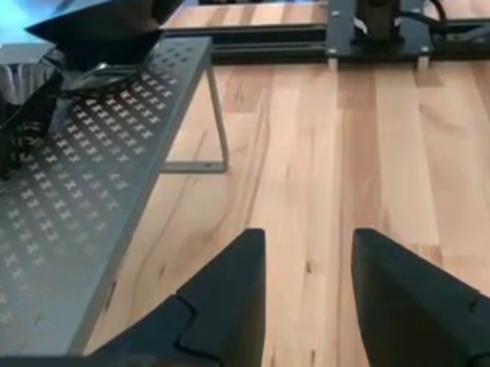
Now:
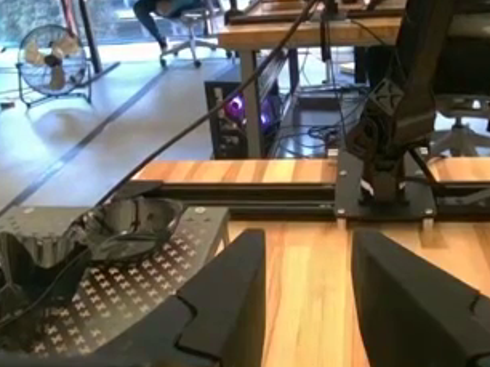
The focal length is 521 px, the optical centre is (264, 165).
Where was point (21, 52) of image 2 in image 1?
out of view
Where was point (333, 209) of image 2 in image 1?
[324, 49]
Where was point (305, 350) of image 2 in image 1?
[294, 184]
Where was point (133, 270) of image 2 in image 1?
[111, 100]
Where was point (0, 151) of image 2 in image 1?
out of view
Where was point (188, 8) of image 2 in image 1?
out of view
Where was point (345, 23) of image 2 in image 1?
out of view
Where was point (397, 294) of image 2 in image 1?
on the gripper
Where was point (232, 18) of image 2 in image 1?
out of view
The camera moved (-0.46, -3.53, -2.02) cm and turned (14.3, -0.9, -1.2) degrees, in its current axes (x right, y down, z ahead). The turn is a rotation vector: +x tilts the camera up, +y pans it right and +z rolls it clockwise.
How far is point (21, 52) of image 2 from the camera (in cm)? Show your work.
In image 1: out of view, so can't triangulate
Estimated depth ≈ 392.7 cm
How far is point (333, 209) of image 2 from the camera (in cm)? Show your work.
In image 1: (324, 49)
Lens distortion: small
Corrected for the turn = (324, 49) rotated by (-14.3, 0.9, 1.2) degrees = (332, 182)
Disparity in y = 182 - 209 = -27 px
Pixels from centre = 182 - 165 = 17 px
Depth = (focal length × move down - pixels from centre × move ahead) / disparity = (521 × (-3.53) - 17 × (-2.02)) / (-27) = (-1839.13 - (-34.34)) / (-27) = -1804.79 / (-27) = 66.8 cm
